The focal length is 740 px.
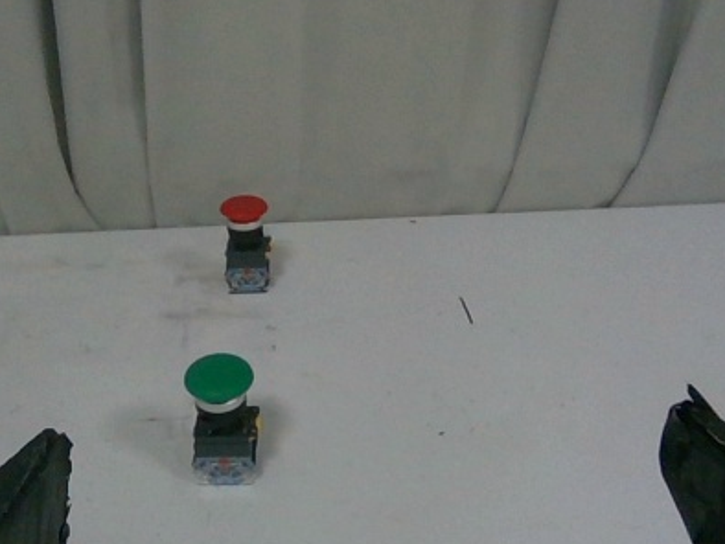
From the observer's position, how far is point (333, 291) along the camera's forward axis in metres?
0.609

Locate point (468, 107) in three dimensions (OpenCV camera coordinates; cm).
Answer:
(9.1, -14.4, 65.5)

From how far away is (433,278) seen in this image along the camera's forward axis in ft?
2.072

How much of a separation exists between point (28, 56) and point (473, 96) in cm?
37.4

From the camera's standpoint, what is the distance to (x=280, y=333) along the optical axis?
0.557 metres

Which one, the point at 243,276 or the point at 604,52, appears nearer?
the point at 243,276

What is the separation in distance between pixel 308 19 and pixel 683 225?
1.323 ft

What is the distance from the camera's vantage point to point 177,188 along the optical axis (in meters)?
0.662

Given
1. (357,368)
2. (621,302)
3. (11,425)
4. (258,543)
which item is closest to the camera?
(258,543)

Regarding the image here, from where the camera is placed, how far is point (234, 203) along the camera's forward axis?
576 millimetres

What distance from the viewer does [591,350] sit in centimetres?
55.6

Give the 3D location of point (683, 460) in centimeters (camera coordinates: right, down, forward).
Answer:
(4.2, 2.5, 10.1)

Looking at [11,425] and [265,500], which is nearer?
[265,500]

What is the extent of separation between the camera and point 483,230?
0.703 metres

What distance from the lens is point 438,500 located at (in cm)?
42.6

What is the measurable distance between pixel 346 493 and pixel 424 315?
0.628ft

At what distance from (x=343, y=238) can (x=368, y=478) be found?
0.292m

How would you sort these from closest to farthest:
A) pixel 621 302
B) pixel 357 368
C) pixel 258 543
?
pixel 258 543 → pixel 357 368 → pixel 621 302

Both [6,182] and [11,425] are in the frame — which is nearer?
[11,425]

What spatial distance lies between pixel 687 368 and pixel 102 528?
16.04 inches

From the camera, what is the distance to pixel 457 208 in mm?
721

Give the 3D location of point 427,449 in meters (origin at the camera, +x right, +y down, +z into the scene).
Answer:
(0.039, 0.110, 0.461)

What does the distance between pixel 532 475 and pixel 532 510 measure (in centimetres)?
2.7
